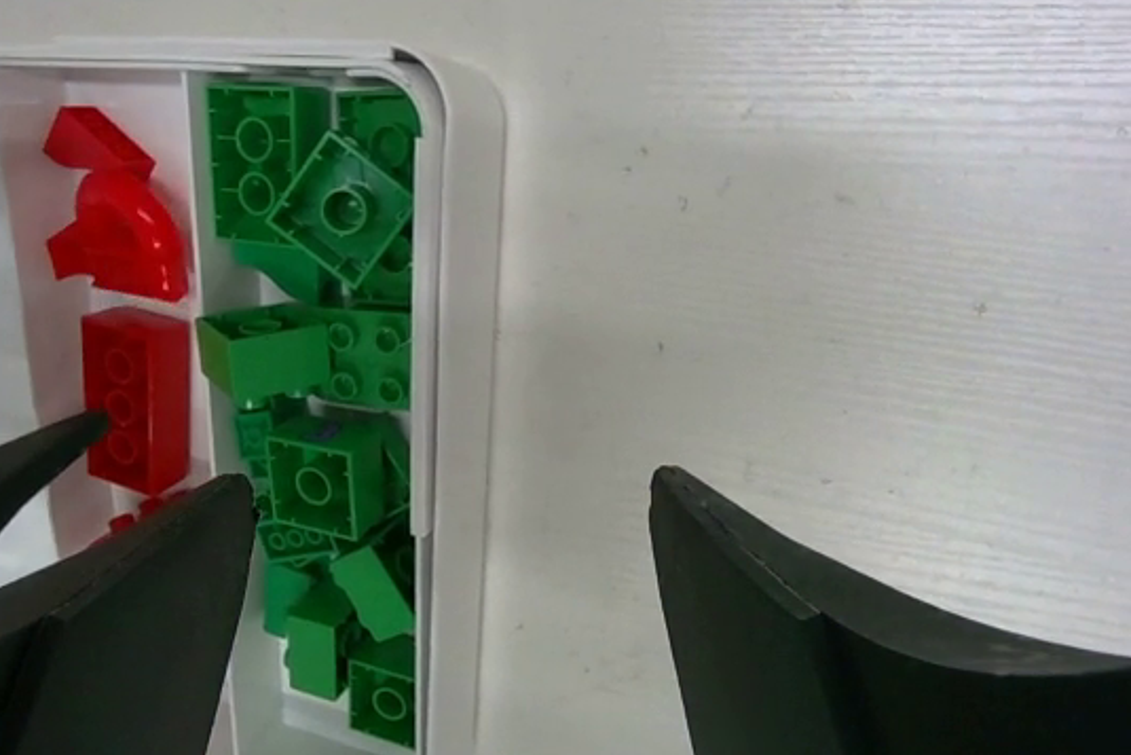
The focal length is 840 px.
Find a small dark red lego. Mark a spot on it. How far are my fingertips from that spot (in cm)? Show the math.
Where the fingertips would meet: at (450, 488), depth ≈ 14.9 cm
Small dark red lego: at (134, 352), depth ≈ 29.4 cm
Ahead = object depth - fingertip depth = 29.4 - 14.9 = 14.5 cm
Right of the fingertips ≈ -11.7 cm
Down from the fingertips ≈ -2.9 cm
Straight-line distance = sqrt(ahead^2 + right^2 + down^2) = sqrt(14.5^2 + (-11.7)^2 + (-2.9)^2) = 18.9 cm
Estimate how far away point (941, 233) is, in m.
0.22
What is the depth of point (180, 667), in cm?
11.3
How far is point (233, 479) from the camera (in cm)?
13.8
